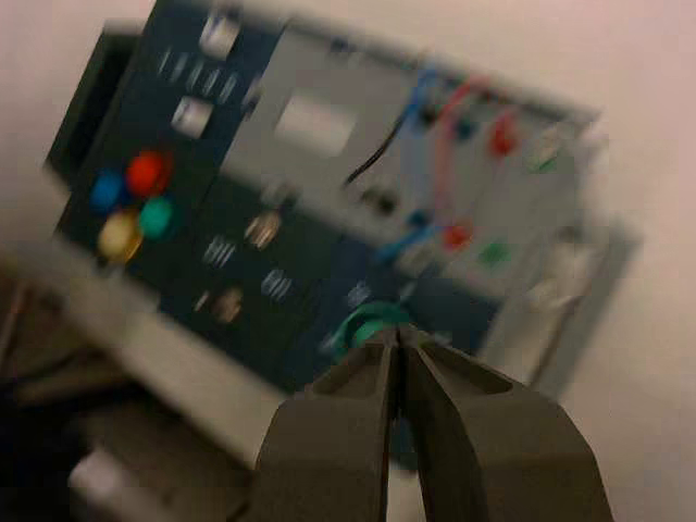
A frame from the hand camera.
### How big is the depth gap between pixel 209,197 and pixel 349,445 (inches)? Format: JSON
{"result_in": 10.5}

### How big is the depth gap between pixel 393,299 and pixel 364,386 (inches)? Format: JSON
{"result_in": 7.6}

### How big is the depth gap between pixel 387,273 and pixel 295,480 (inches)? Format: JSON
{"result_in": 8.7}

